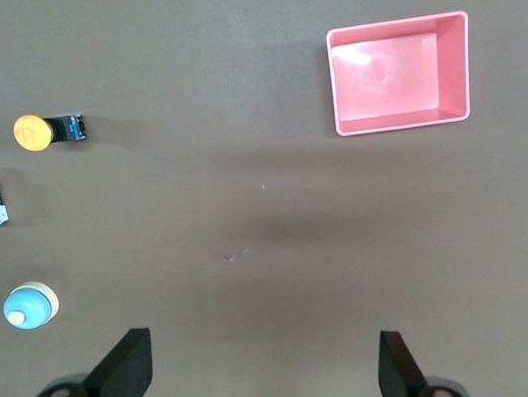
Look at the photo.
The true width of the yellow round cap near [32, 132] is 0.040 meters.
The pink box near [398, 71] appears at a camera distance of 0.470 meters.
